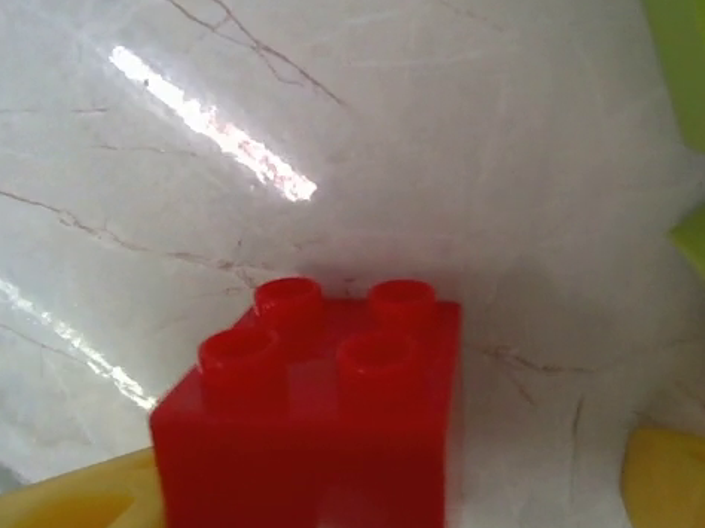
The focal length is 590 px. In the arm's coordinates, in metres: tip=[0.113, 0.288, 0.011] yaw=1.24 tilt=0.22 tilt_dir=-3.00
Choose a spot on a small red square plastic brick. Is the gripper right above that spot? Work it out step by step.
Small red square plastic brick: pixel (317, 458)
Where the gripper would land: (436, 457)
Error right in the picture ≈ -0.009 m
Error up in the picture ≈ 0.021 m
Picture right, in the arm's axes = (cos(yaw), sin(yaw)) = (cos(1.24), sin(1.24)) = (0.325, 0.946)
Picture up, in the arm's axes = (-sin(yaw), cos(yaw)) = (-0.946, 0.325)
Move = error right * picture right + error up * picture up = -0.009 * (0.325, 0.946) + 0.021 * (-0.946, 0.325) = (-0.023, -0.002) m
Goal = tip + move = (0.113, 0.288) + (-0.023, -0.002) = (0.090, 0.286) m
Length of the move = sqrt((-0.023)^2 + (-0.002)^2) = 0.023 m
Lined up (within 0.02 m)? 0.023 >= 0.02, so no
